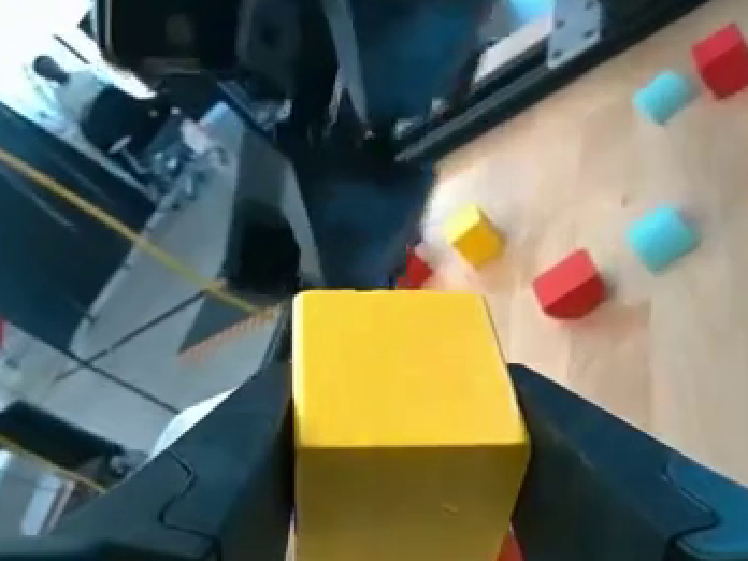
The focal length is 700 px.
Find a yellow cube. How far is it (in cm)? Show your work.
Pixel: (400, 418)
Edge pixels: (293, 432), (527, 432)
Apparent size = 527 - 293 = 234 px
Actual size ≈ 3.0 cm
Depth = focal length · actual size / apparent size = 700 · 3.0 / 234 = 9.0 cm
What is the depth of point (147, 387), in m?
3.655
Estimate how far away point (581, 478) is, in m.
0.076
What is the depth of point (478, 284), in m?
0.511
